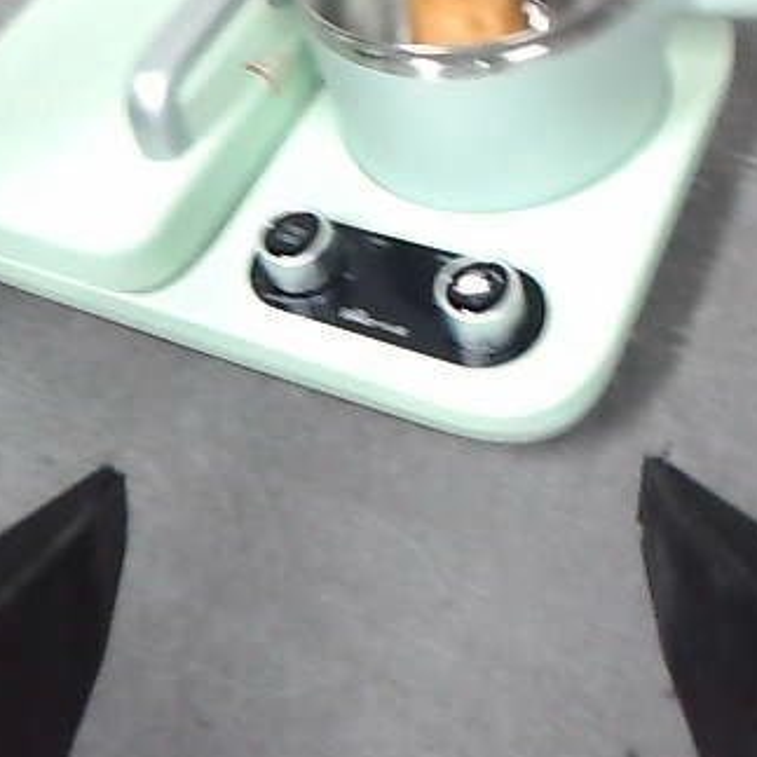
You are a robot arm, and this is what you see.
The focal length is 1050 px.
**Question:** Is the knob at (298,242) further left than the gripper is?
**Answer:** Yes.

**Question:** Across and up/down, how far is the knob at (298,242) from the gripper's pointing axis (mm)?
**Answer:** Left: 33 mm, down: 86 mm.

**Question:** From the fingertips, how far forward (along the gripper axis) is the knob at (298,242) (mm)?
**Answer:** 305 mm.

